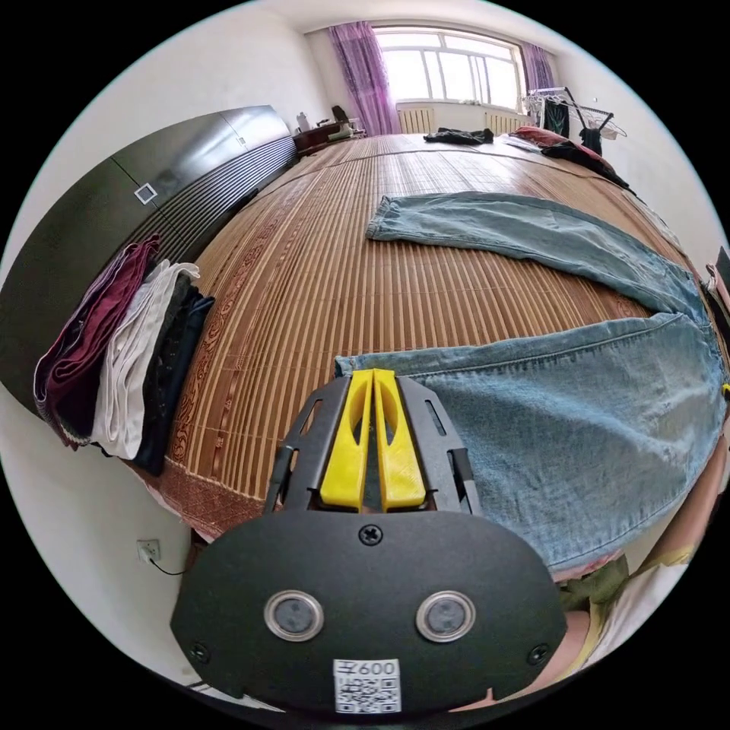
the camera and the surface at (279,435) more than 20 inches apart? no
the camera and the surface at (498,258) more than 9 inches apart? yes
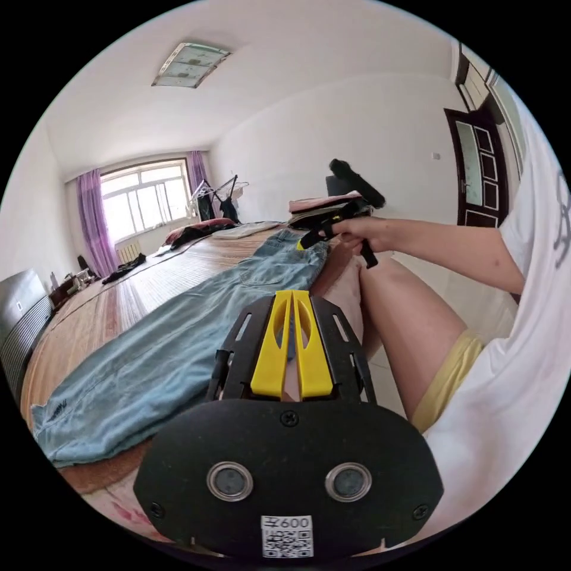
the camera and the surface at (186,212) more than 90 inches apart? yes
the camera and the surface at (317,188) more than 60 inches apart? yes
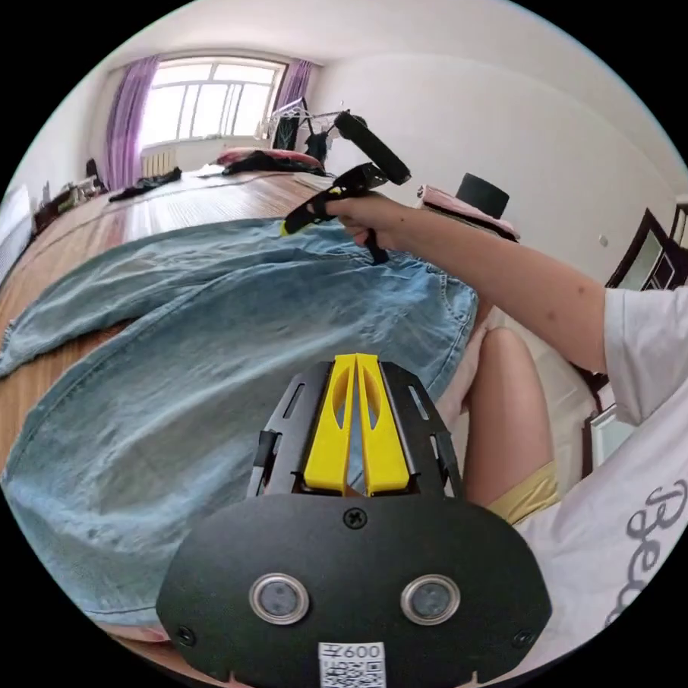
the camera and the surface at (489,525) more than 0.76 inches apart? yes
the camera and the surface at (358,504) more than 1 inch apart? yes
